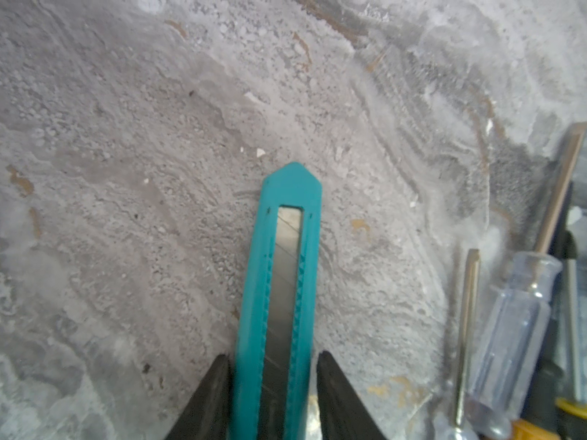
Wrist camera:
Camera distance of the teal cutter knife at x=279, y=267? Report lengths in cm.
9.0 centimeters

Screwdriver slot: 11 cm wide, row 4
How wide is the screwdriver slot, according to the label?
11 cm

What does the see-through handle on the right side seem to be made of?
clear plastic

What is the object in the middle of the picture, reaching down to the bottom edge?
a teal cutter knife

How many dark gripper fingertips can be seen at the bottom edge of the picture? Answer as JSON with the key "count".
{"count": 2}

